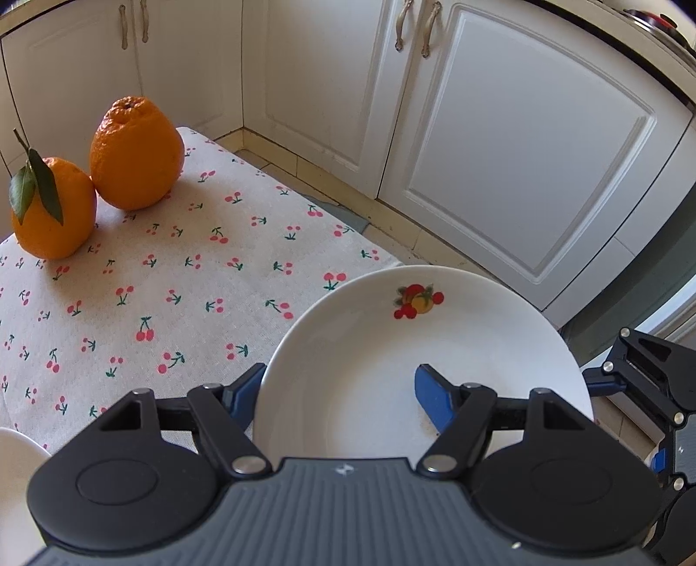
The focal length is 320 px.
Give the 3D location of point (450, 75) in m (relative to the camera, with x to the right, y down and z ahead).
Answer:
(0.229, -0.468, 0.559)

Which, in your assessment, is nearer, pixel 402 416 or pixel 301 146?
pixel 402 416

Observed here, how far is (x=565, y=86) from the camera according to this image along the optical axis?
415mm

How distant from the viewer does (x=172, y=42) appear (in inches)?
25.08

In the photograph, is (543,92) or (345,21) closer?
(543,92)

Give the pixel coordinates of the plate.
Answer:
[392,340]

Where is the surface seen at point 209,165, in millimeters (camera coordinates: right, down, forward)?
(-125, -117, 264)

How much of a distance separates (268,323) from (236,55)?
111.1cm

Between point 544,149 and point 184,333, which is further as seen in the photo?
point 544,149

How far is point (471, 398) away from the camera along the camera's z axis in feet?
0.305

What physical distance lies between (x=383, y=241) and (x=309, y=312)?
2.892ft

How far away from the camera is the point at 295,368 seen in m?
0.140

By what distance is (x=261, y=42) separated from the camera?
78.1 centimetres

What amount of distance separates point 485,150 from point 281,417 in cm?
71.4

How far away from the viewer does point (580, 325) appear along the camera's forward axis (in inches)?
28.34

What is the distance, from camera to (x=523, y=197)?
2.102ft

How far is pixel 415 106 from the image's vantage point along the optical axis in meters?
0.668

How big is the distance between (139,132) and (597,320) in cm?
95.9
